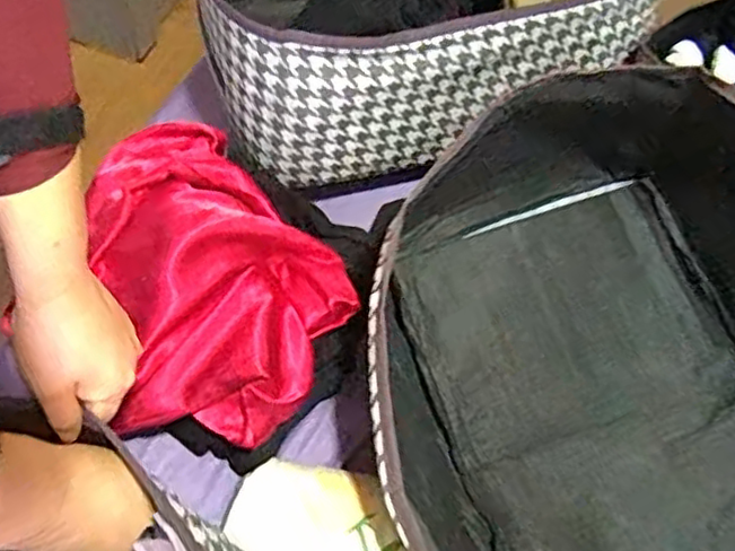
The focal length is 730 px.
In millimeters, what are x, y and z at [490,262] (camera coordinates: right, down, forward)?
(110, -15, 706)

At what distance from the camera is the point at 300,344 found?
595 mm

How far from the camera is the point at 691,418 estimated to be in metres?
0.685

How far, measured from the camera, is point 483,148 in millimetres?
701

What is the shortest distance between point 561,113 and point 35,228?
50.0cm

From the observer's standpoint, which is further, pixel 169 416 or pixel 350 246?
pixel 350 246

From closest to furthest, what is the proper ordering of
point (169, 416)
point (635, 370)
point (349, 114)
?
1. point (169, 416)
2. point (349, 114)
3. point (635, 370)

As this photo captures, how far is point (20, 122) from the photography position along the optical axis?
35.8 centimetres

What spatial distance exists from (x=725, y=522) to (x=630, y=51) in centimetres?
42.0

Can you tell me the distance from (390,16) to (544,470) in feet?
1.540

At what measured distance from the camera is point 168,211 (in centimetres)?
57.6

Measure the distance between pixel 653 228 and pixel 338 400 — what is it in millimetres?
331

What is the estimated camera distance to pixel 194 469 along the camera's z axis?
0.619 m

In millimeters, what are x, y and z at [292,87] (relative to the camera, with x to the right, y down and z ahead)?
(-63, -157, 591)

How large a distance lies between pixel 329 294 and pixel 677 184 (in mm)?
329

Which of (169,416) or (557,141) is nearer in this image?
(169,416)

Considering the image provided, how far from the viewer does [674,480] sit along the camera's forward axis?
67.0cm

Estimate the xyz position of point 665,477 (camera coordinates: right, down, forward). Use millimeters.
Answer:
(244, 165, 670)

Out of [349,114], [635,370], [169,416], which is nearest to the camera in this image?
[169,416]

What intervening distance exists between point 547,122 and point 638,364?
0.763ft

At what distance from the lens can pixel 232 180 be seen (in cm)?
61.7

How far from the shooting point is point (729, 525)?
0.654 m
